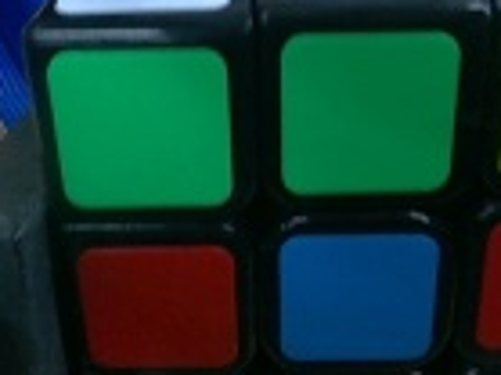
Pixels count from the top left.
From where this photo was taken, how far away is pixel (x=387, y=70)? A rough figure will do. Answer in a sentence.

Pixel (x=387, y=70) lies at roughly 3 inches from the camera.

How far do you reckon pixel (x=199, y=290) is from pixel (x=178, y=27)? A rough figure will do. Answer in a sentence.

Going straight from pixel (x=199, y=290) to pixel (x=178, y=27) covers 1 inch.

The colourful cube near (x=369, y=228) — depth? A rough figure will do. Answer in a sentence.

The distance from the camera to the colourful cube near (x=369, y=228) is 3 inches.

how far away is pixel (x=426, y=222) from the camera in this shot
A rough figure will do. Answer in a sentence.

Looking through the camera, pixel (x=426, y=222) is about 3 inches away.

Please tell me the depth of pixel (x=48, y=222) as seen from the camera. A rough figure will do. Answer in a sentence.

The photo places pixel (x=48, y=222) at a depth of 3 inches.

